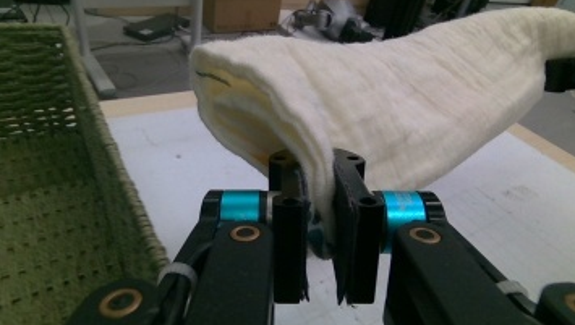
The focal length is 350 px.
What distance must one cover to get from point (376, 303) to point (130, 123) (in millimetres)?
332

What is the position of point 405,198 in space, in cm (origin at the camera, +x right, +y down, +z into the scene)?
(2.8, 0.8, 8.3)

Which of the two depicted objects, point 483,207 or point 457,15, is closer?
point 483,207

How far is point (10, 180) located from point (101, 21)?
2326 millimetres

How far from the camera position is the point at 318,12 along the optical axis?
2.533 m

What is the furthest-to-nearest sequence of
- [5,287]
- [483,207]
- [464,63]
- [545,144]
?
[545,144] → [483,207] → [5,287] → [464,63]

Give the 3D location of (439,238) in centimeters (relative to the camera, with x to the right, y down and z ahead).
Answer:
(3.0, 1.5, 6.9)

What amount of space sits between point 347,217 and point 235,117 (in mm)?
55

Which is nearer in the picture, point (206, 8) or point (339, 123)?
point (339, 123)

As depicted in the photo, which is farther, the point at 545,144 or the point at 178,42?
the point at 178,42

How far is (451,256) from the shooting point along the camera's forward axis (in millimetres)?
63

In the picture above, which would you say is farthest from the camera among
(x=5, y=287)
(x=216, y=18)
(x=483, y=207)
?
(x=216, y=18)

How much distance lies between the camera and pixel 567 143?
82.86 inches

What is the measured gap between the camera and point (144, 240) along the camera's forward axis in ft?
0.516

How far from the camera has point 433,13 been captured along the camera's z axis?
11.336 feet

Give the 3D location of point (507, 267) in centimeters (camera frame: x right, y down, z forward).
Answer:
(21.8, 10.4, 35.1)

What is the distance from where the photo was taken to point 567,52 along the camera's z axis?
0.828 feet

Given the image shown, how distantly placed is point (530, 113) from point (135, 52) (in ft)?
8.254

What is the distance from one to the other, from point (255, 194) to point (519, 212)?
444mm

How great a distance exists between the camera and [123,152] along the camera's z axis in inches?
14.70

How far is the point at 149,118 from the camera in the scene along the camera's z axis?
0.428 m

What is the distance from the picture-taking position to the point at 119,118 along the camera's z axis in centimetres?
41.9

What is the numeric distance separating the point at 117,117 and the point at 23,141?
0.103 m
